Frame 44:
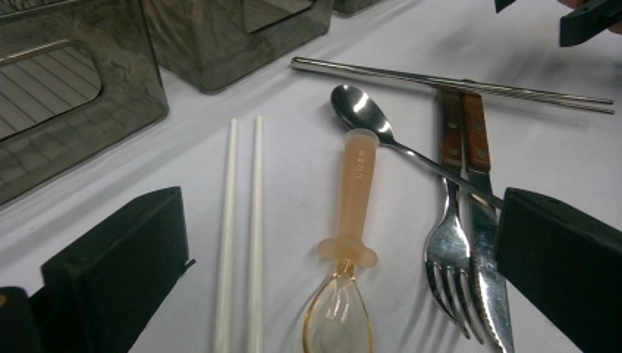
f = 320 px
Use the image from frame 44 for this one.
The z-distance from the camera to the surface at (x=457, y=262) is 15.2 cm.
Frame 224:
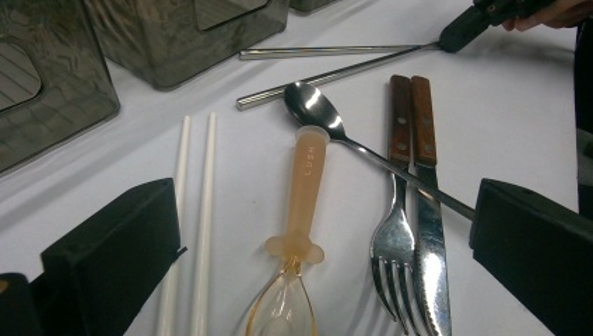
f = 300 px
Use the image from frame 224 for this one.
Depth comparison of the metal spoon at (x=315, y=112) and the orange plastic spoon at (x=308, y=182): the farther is the metal spoon.
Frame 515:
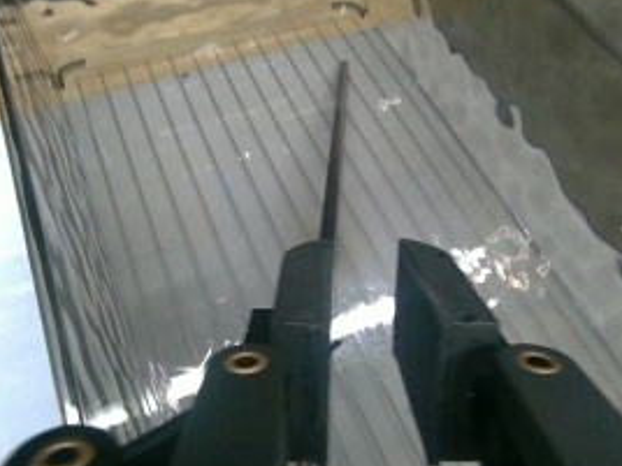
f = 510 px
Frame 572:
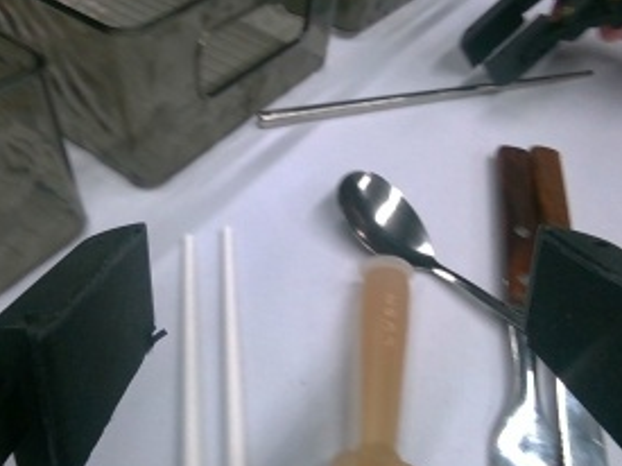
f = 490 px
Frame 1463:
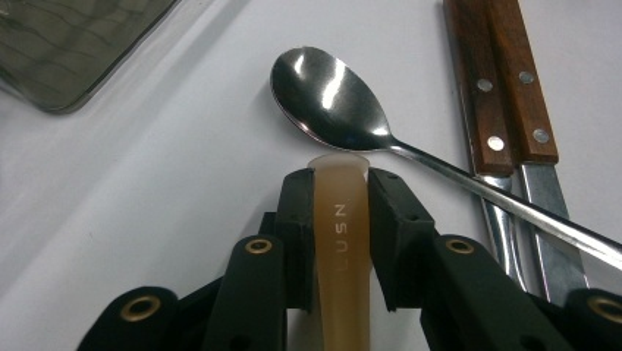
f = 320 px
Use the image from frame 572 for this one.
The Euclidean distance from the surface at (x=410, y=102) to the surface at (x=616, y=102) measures 14.2 cm.
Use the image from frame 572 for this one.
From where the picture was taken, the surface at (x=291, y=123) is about 26.1 cm away.
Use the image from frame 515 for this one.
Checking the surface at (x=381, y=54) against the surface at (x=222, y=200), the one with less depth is the surface at (x=222, y=200).
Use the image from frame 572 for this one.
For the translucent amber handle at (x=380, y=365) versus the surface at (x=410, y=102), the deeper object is the surface at (x=410, y=102).
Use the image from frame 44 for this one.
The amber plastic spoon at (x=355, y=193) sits 16.1 cm from the camera.
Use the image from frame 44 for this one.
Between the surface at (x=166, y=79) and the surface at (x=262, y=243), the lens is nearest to the surface at (x=262, y=243).
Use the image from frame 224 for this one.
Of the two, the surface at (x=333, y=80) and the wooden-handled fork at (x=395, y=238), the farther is the surface at (x=333, y=80).
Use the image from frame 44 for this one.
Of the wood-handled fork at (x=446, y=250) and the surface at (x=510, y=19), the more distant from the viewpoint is the surface at (x=510, y=19).
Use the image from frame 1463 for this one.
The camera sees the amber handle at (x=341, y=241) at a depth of 8.0 cm.
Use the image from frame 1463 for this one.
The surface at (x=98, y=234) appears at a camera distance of 10.8 cm.
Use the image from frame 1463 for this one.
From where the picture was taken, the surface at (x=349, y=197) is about 8.5 cm away.
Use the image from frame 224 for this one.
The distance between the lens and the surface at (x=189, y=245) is 14.2 cm.
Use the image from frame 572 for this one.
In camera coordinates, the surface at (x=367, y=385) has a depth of 16.2 cm.
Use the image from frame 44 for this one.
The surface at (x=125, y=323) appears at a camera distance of 6.3 cm.
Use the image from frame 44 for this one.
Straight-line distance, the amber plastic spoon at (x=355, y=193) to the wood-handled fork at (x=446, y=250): 5.3 cm.
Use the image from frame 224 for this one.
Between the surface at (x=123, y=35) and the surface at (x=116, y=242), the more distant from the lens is the surface at (x=123, y=35).
